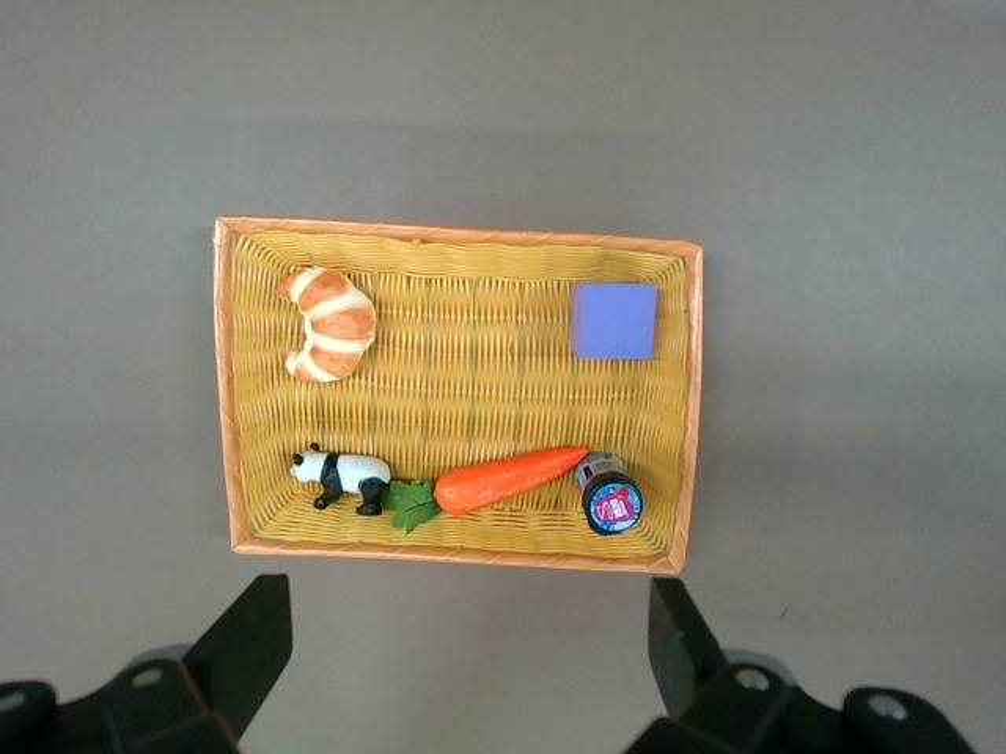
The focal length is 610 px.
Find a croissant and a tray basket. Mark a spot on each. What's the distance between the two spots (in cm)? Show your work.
Croissant: at (340, 321), depth: about 50.5 cm
Tray basket: at (469, 377), depth: about 56.5 cm
Offset across the image: about 11.3 cm
Depth offset = 56.5 - 50.5 = 6.0 cm
Distance = sqrt(offset across the image^2 + depth offset^2) = sqrt(11.3^2 + 6.0^2) = 12.8 cm
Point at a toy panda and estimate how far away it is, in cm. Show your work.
Location: (343, 472)
Edges: (289, 469), (384, 492)
Span in the image = sqrt((384 - 289)^2 + (492 - 469)^2) = 98 px
True span: about 8.9 cm
Distance from the camera = focal length * true span / span in the image = 610 * 8.9 / 98 = 55.4 cm
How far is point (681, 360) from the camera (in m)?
0.513
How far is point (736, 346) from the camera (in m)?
0.568
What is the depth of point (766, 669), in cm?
10.5
